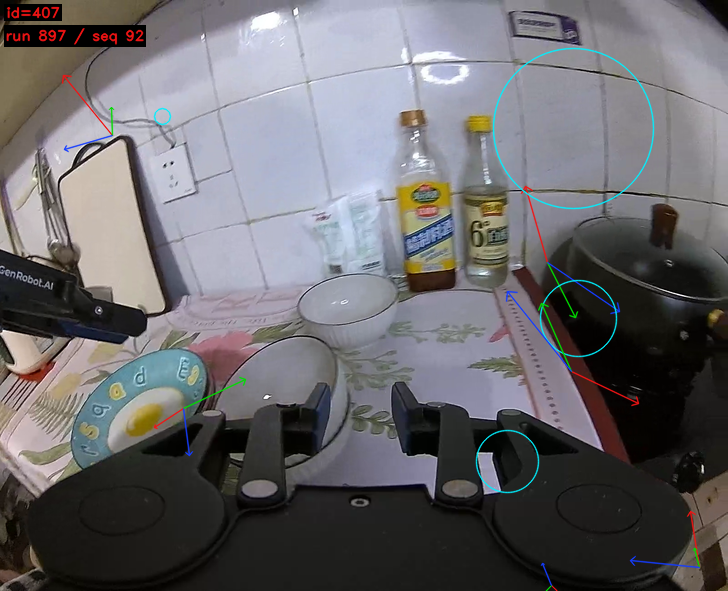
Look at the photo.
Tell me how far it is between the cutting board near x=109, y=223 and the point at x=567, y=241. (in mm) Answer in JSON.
{"answer_mm": 848}

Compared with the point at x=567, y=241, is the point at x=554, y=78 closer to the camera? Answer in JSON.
{"answer": true}

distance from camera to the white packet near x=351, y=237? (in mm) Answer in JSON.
{"answer_mm": 494}

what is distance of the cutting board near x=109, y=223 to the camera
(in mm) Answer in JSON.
{"answer_mm": 523}

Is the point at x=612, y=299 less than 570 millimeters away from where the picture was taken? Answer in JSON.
{"answer": true}

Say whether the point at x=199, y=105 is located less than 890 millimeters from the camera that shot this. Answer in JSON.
{"answer": true}

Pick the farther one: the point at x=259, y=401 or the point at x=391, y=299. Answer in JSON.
{"answer": "point at x=391, y=299"}

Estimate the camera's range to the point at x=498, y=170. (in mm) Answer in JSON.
{"answer_mm": 401}

